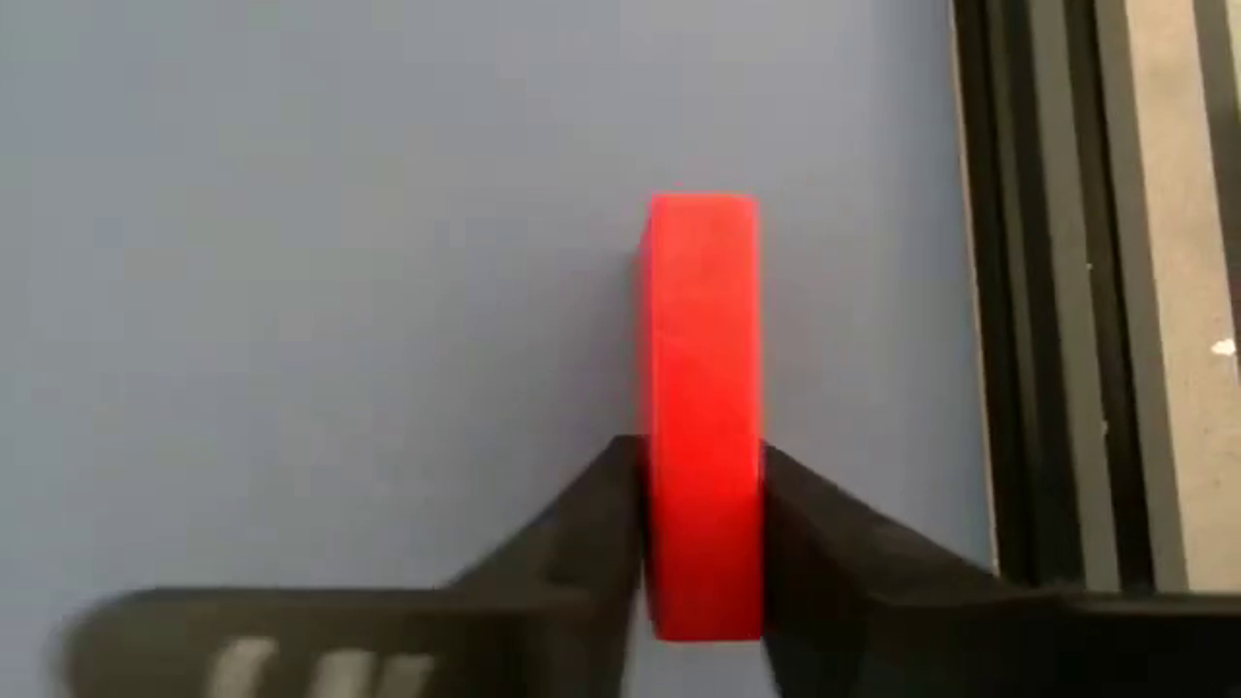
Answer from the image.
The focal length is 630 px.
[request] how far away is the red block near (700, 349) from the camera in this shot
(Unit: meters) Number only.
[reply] 0.083
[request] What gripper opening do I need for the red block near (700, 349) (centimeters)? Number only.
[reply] 1.5
